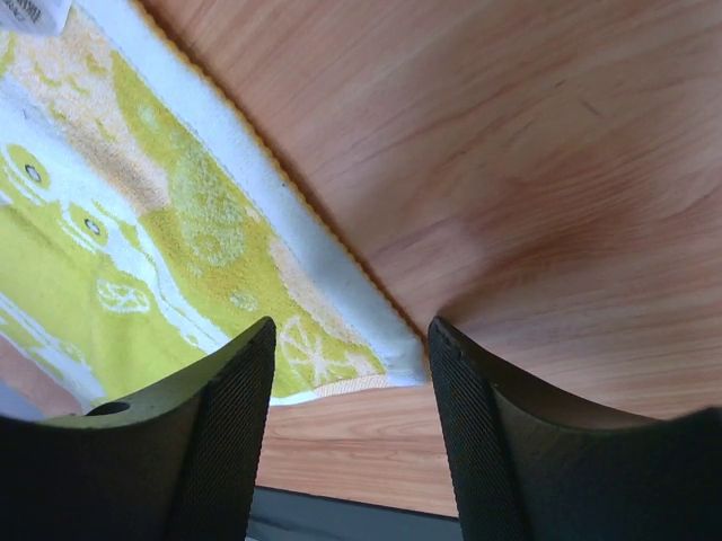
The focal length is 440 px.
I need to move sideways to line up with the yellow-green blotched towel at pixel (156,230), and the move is 8.5 centimeters to the left.
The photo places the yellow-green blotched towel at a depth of 18.6 centimeters.
